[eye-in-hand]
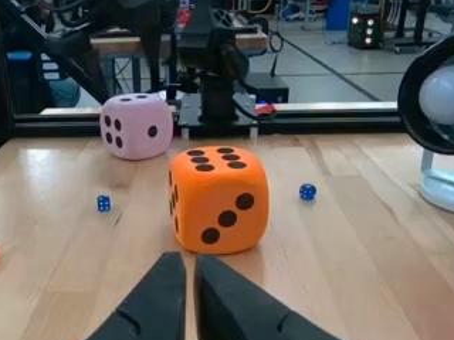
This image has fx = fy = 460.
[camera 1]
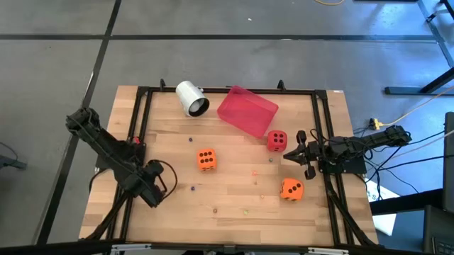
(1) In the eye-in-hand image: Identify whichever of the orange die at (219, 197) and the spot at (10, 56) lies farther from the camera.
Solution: the spot at (10, 56)
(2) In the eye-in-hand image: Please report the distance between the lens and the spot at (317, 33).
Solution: approx. 205.3 in
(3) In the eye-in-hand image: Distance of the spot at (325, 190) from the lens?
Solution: approx. 22.1 in
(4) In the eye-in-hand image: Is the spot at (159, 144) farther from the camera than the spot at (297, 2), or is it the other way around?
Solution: the spot at (297, 2)
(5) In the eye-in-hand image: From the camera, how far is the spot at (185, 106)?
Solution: approx. 31.2 in
